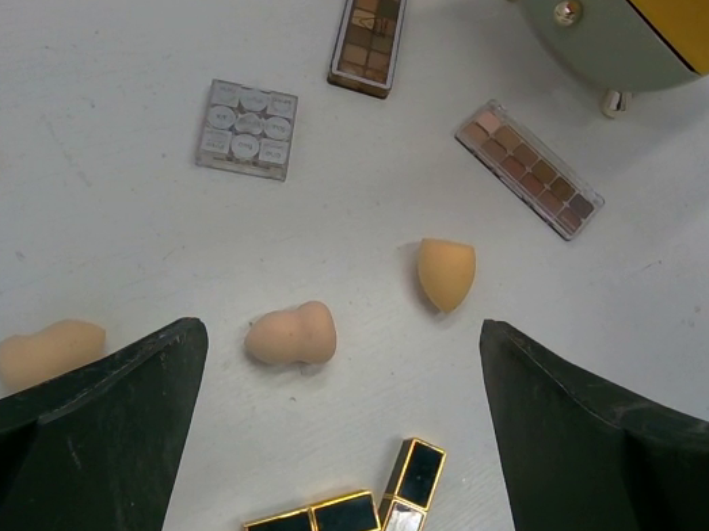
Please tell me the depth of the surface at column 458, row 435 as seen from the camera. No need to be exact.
350 millimetres
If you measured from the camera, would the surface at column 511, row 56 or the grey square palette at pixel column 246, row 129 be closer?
the grey square palette at pixel column 246, row 129
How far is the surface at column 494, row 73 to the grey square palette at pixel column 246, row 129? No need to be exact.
236 millimetres
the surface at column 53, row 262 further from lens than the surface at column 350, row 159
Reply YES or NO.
NO
